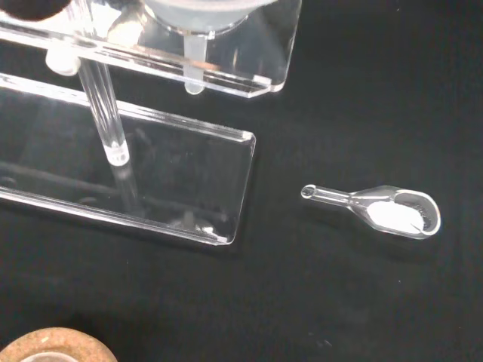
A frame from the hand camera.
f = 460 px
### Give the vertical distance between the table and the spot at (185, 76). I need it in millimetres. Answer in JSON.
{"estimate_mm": 176}

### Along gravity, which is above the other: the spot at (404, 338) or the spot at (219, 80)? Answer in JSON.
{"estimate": "spot at (219, 80)"}

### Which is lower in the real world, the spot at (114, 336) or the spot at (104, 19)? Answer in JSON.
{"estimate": "spot at (114, 336)"}

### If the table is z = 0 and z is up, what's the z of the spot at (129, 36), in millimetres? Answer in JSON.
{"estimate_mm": 180}

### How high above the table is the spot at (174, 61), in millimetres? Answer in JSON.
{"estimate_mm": 179}

